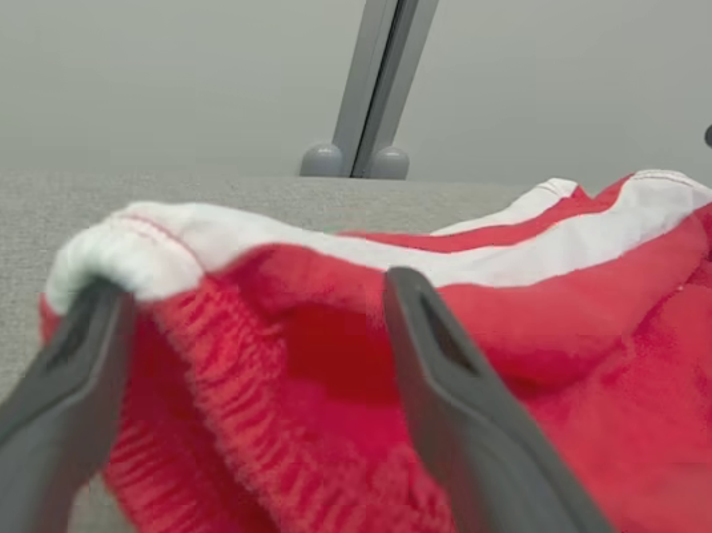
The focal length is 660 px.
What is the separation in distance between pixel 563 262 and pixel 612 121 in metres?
0.550

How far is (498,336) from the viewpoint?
7.10 inches

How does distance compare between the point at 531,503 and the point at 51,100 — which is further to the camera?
the point at 51,100

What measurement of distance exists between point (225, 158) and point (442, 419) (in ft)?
1.836

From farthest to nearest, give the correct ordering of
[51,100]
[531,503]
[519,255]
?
1. [51,100]
2. [519,255]
3. [531,503]

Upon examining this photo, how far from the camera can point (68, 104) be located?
1.749 ft

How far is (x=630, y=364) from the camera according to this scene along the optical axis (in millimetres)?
216

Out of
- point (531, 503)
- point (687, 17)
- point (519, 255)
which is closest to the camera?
point (531, 503)

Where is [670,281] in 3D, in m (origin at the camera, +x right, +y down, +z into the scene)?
(0.111, 0.005, 0.244)

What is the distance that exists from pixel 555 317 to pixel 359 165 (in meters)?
0.496

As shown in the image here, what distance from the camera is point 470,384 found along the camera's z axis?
0.275 feet

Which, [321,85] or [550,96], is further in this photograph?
[550,96]

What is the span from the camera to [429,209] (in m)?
0.328

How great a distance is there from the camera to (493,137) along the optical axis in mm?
689

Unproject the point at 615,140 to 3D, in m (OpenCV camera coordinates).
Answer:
(0.281, -0.139, 0.737)

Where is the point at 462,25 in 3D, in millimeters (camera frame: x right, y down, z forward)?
(97, -221, 599)

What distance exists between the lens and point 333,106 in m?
0.611

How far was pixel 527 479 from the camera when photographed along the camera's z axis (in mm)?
72

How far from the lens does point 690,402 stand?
0.206 m

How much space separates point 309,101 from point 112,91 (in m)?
0.177

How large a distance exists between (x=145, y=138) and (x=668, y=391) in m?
0.488

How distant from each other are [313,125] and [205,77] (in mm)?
114
